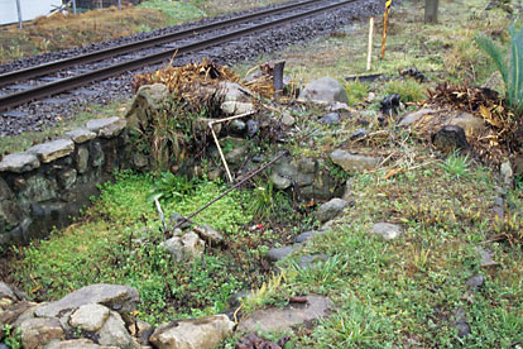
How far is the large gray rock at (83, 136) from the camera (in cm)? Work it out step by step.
Edges: (73, 141), (95, 132)
Real size ≈ 27.1 cm
Size in the image = √((95 − 73)² + (141 − 132)²) = 24 px
Focal length ≈ 560 px
Distance = focal length × real size ÷ size in the image = 560 × 27.1 ÷ 24 = 632.3 cm
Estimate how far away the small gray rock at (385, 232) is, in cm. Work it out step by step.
Edges: (371, 227), (400, 234)
Real size ≈ 24.9 cm
Size in the image = √((400 − 371)² + (234 − 227)²) = 30 px
Distance = focal length × real size ÷ size in the image = 560 × 24.9 ÷ 30 = 464.8 cm
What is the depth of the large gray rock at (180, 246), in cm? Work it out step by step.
Edges: (161, 246), (205, 246)
Real size ≈ 40.4 cm
Size in the image = 205 − 161 = 44 px
Distance = focal length × real size ÷ size in the image = 560 × 40.4 ÷ 44 = 514.2 cm
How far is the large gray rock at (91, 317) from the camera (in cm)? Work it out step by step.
Edges: (68, 317), (109, 317)
Real size ≈ 24.7 cm
Size in the image = 109 − 68 = 41 px
Distance = focal length × real size ÷ size in the image = 560 × 24.7 ÷ 41 = 337.4 cm
